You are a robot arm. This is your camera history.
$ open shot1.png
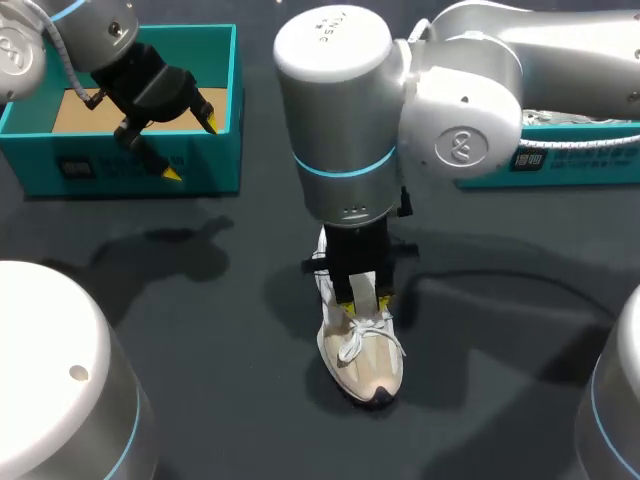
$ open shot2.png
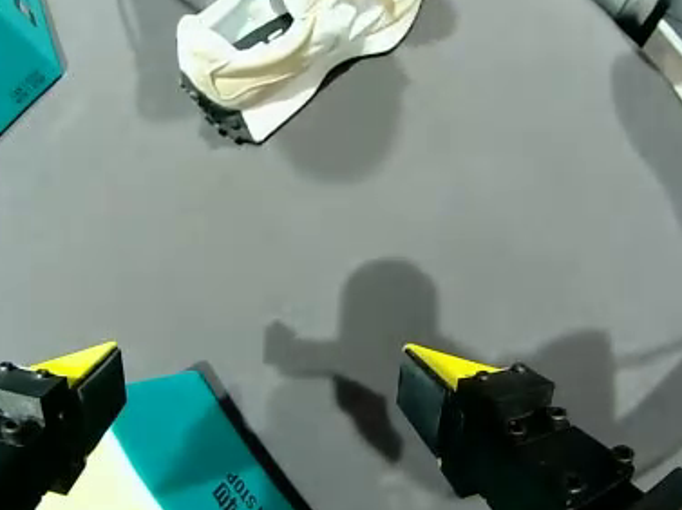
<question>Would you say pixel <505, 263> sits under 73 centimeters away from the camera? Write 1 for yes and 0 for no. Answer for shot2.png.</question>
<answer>1</answer>
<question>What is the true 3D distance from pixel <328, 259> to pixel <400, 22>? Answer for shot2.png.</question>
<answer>23.2 centimeters.</answer>
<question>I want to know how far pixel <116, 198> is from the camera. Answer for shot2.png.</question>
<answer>31.4 centimeters.</answer>
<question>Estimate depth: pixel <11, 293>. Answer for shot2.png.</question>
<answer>29.9 centimeters.</answer>
